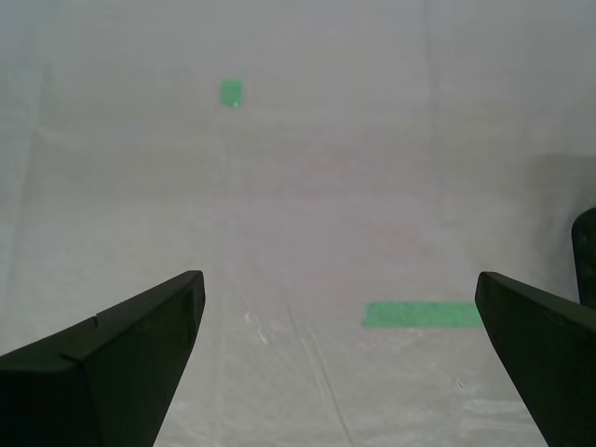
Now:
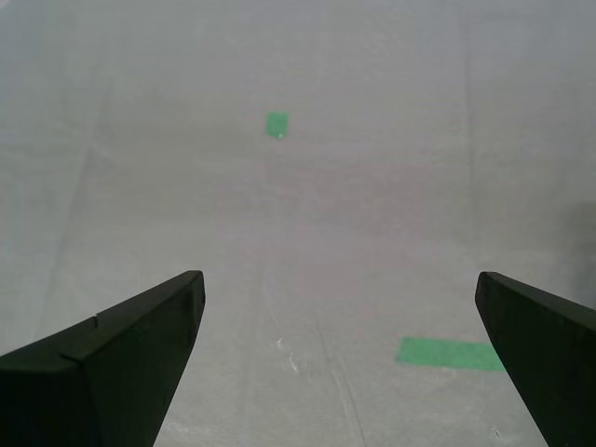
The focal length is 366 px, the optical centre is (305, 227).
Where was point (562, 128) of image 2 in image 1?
[526, 79]
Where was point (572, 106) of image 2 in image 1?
[536, 54]
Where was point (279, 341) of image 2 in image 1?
[247, 314]
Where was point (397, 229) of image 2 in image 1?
[359, 195]
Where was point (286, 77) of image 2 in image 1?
[238, 40]
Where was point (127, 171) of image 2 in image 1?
[78, 153]
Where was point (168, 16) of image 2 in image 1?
out of view
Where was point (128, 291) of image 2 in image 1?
[92, 276]
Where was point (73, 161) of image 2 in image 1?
[19, 146]
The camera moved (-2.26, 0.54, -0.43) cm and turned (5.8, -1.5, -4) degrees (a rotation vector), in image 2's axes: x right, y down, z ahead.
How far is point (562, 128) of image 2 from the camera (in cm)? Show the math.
In image 1: (526, 79)
Lens distortion: small
With the camera's turn undone = (526, 79) rotated by (-5.8, 1.5, 4) degrees = (540, 134)
Disparity in x = 540 - 562 = -22 px
Pixels from centre = 540 - 305 = 235 px
Depth = (focal length × move right - pixels from centre × move ahead) / disparity = (366 × (-2.26) - 235 × (-0.43)) / (-22) = (-827.16 - (-101.05)) / (-22) = -726.11 / (-22) = 33.0 cm
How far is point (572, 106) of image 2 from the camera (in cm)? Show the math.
In image 1: (536, 54)
Lens distortion: small
With the camera's turn undone = (536, 54) rotated by (-5.8, 1.5, 4) degrees = (550, 111)
Disparity in x = 550 - 572 = -22 px
Pixels from centre = 550 - 305 = 245 px
Depth = (focal length × move right - pixels from centre × move ahead) / disparity = (366 × (-2.26) - 245 × (-0.43)) / (-22) = (-827.16 - (-105.35)) / (-22) = -721.81 / (-22) = 32.8 cm
